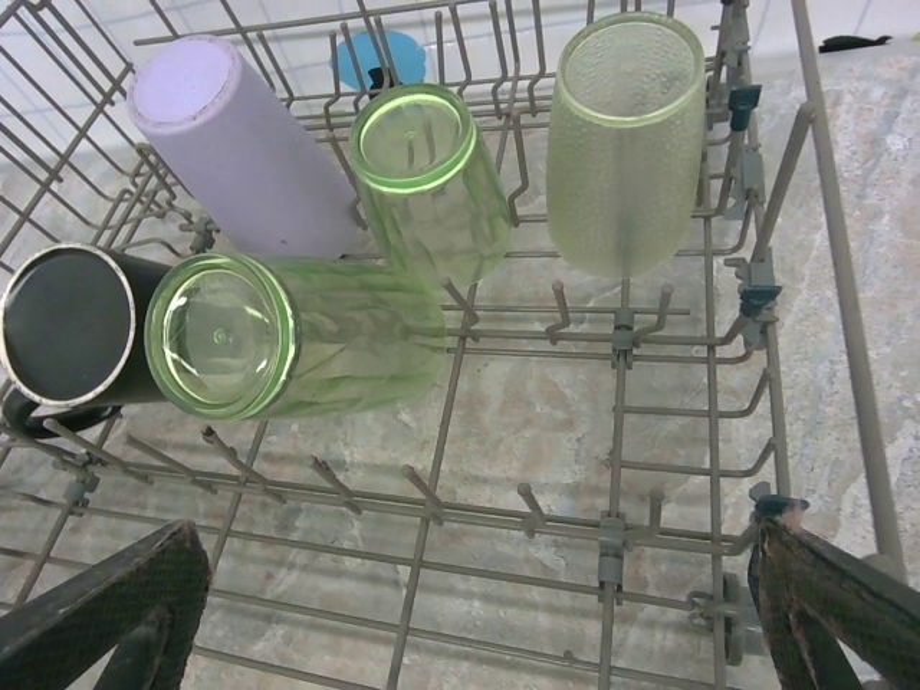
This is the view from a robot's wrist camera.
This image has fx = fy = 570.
If an object at the centre and the lavender cup were listed from right to left, would the lavender cup be listed before or after the centre object?
=> after
Would a gripper moving from the lavender cup to the green tumblers need to go rightward in the frame?
=> yes
Which way would you flick the black mug, left or right from the camera's view, to widen its gap to the green tumblers?
=> left
As seen from the camera, a string stretched from the gripper to the black mug would run in which direction, right or left?
=> left
If a horizontal line swept up the image from its bottom edge, which would it touch first, the green tumblers or the black mug?
=> the black mug
